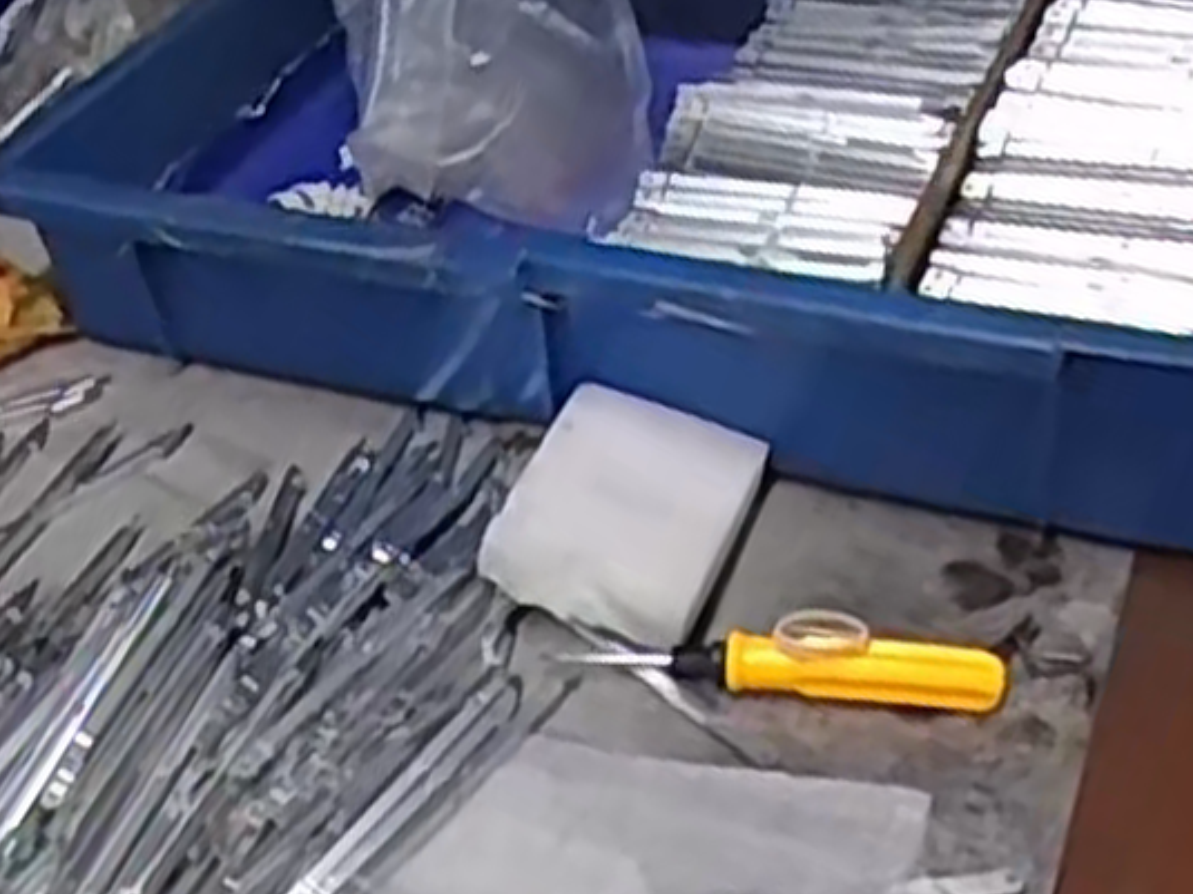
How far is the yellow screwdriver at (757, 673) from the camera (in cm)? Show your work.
Edge pixels: (558, 657), (1006, 698)
True span across the line of sight ≈ 11.9 cm
Span in pixels = √((1006 − 558)² + (698 − 657)²) = 450 px
Focal length ≈ 1710 px
Depth = focal length × true span ÷ span in pixels = 1710 × 11.9 ÷ 450 = 45.2 cm
